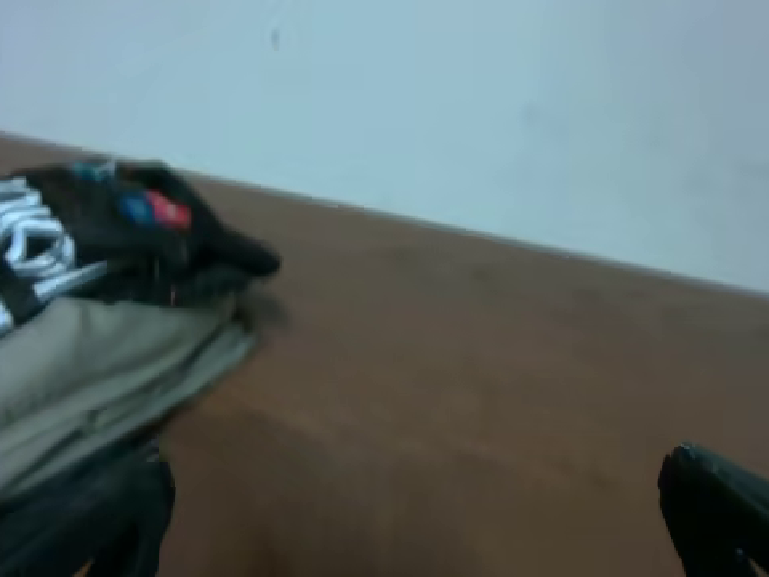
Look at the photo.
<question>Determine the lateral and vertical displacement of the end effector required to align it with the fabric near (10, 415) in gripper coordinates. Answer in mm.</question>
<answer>left: 167 millimeters, then down: 67 millimeters</answer>
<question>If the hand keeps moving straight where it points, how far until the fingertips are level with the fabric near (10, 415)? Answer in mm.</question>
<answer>approximately 96 millimeters</answer>
